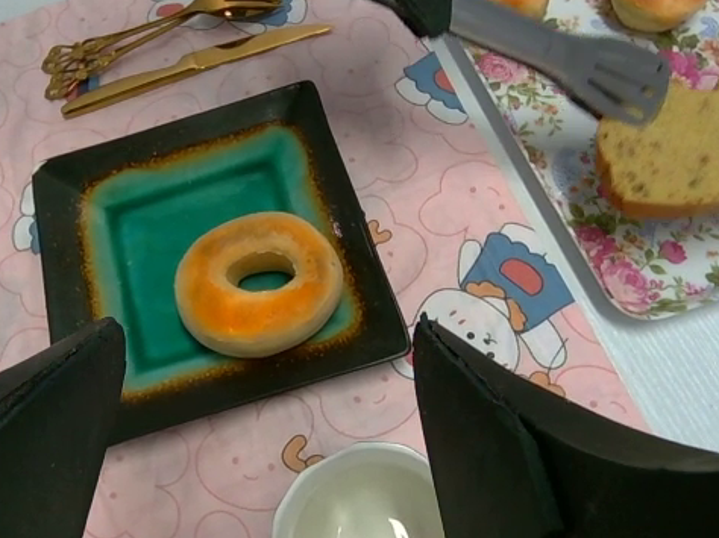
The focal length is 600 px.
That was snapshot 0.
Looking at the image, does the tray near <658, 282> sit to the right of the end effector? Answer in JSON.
{"value": true}
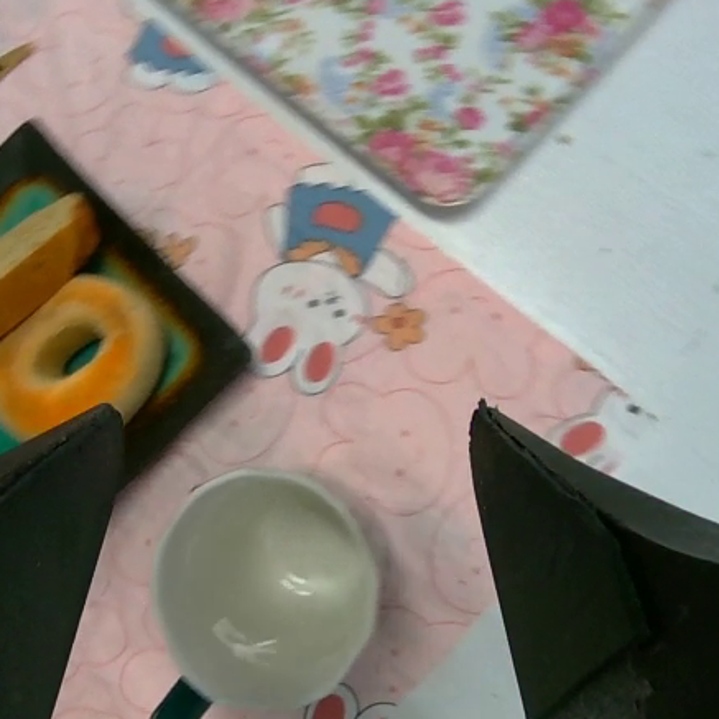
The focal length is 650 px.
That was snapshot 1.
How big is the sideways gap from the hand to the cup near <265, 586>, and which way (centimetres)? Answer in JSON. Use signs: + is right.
{"right_cm": -1.8}
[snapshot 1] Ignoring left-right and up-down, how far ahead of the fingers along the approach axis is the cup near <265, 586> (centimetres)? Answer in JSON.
{"value_cm": 1.4}
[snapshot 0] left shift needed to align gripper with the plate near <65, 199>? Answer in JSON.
{"value": true}
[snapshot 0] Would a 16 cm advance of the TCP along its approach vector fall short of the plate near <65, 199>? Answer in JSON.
{"value": true}
